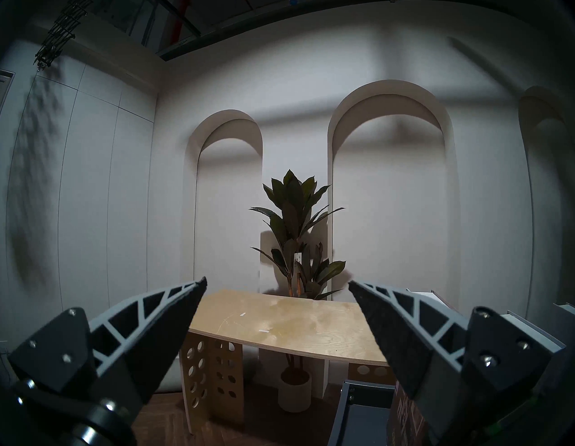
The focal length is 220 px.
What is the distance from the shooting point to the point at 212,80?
1836 mm

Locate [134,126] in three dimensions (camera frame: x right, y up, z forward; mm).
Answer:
(-1395, 877, 1792)

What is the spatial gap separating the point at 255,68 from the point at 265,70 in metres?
0.107

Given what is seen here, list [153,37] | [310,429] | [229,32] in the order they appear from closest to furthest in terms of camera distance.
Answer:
[310,429]
[229,32]
[153,37]

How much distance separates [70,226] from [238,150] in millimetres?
1447

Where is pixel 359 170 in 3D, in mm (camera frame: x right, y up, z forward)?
(532, 383, 1590)

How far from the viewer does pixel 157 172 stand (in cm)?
197.0

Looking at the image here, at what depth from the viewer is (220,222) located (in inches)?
77.33

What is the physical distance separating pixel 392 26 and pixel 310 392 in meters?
2.647

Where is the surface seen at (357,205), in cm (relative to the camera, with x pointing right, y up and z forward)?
(50.7, 12.8, 159.0)

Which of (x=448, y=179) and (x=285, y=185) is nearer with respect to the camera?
(x=285, y=185)

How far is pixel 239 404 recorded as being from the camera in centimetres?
114.0

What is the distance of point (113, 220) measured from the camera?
1651mm

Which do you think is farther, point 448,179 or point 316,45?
point 316,45

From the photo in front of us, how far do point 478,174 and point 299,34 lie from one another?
1679 millimetres

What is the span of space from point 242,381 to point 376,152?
1.709 meters

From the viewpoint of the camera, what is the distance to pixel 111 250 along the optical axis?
1628mm

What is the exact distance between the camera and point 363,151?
5.205 feet

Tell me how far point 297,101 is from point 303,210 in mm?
854

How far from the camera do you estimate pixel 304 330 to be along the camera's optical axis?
0.927 metres

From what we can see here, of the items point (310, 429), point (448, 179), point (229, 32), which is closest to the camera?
point (310, 429)

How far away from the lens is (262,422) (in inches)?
46.09

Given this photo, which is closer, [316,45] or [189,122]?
[316,45]
